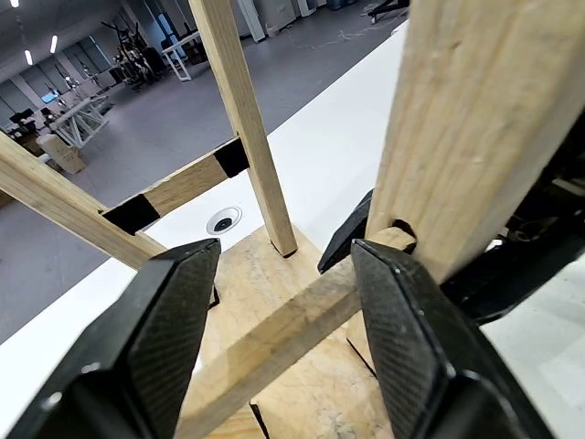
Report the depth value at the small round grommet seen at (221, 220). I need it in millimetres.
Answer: 410 mm
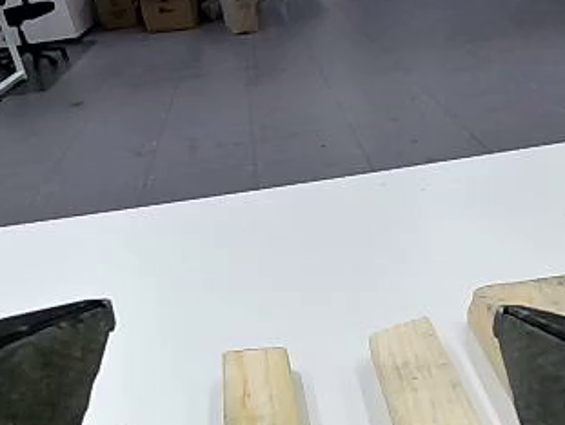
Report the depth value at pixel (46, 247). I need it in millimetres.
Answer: 500 mm
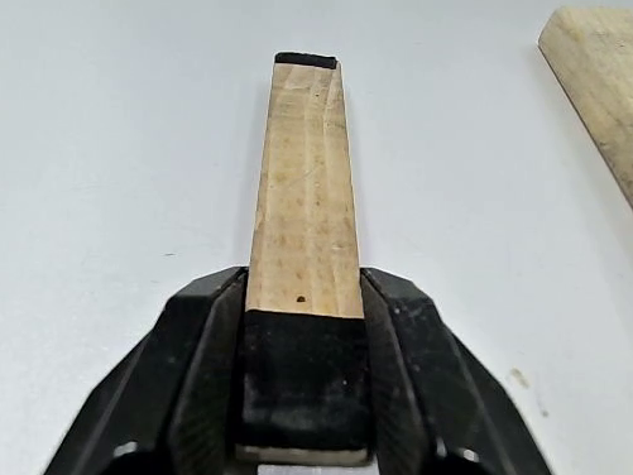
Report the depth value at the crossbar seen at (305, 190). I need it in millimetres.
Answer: 114 mm
